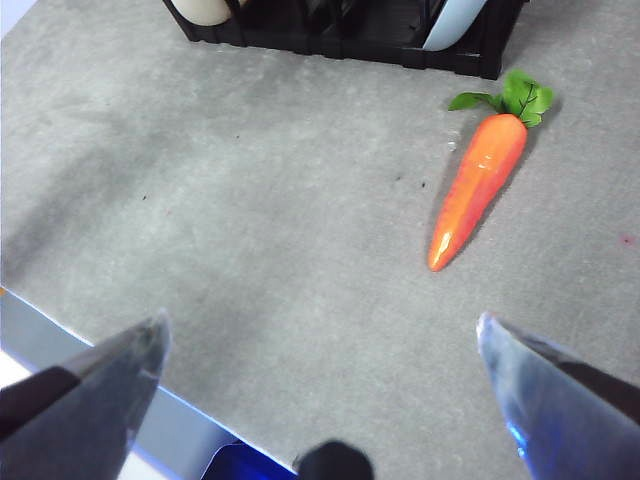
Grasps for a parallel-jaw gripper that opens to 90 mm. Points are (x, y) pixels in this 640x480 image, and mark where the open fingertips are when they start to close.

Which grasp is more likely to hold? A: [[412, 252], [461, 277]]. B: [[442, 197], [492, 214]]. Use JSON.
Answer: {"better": "B", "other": "slips"}

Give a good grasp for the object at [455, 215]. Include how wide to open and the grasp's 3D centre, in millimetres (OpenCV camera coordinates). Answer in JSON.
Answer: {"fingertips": [[440, 189], [503, 210]], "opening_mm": 54, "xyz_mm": [118, -32, 373]}

